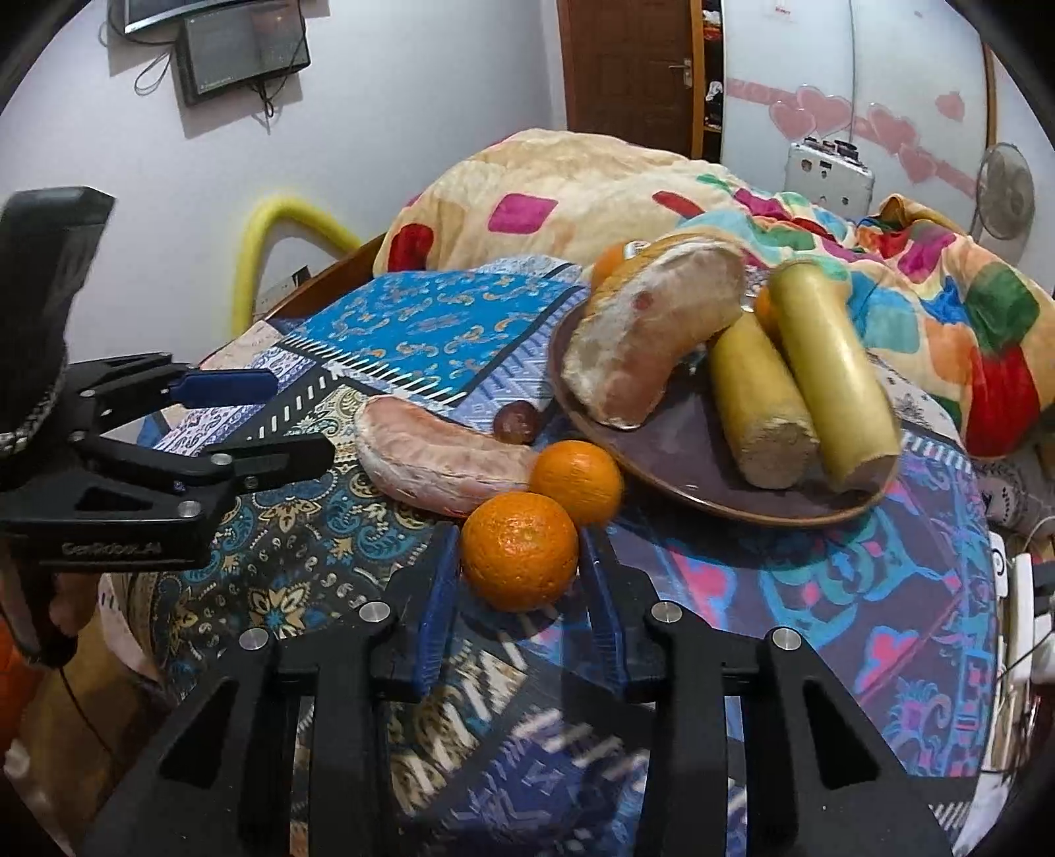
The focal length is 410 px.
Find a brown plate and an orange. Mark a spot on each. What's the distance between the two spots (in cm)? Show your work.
Brown plate: at (679, 450), depth ≈ 16.1 cm
Orange: at (518, 542), depth ≈ 10.8 cm
Gap in the image plane ≈ 7.1 cm
Depth gap = 16.1 - 10.8 = 5.3 cm
Distance = sqrt(gap in the image plane^2 + depth gap^2) = sqrt(7.1^2 + 5.3^2) = 8.9 cm
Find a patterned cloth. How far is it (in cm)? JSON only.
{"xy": [518, 757], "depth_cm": 9.1}
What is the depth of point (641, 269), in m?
0.144
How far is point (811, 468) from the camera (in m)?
0.137
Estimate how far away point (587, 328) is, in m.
0.146
